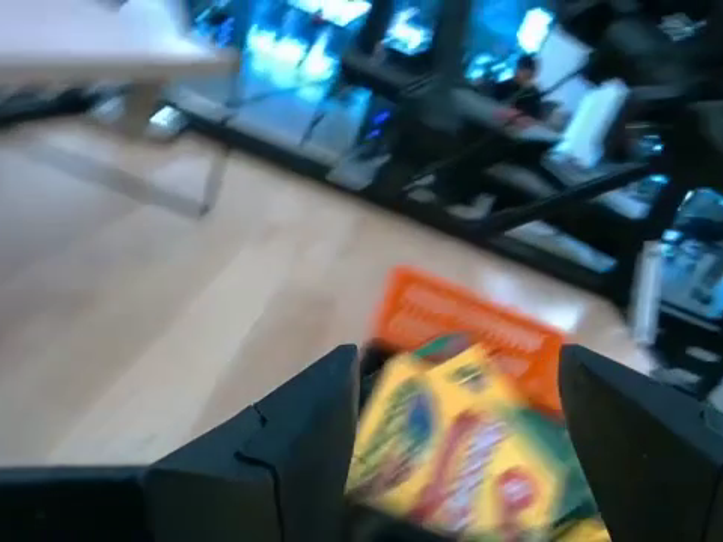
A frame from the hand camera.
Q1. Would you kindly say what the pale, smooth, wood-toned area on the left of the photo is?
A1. It looks like a light wooden surface, such as a tabletop.

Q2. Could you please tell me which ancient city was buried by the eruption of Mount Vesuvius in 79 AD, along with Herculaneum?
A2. Pompeii

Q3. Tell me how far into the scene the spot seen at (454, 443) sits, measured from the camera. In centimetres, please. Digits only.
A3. 23.0

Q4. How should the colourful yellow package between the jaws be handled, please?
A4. Please grip it gently and lift it slowly, so that it isn't crushed or torn.

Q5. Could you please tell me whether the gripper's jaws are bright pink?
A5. No, the gripper's jaws are dark grey or black.

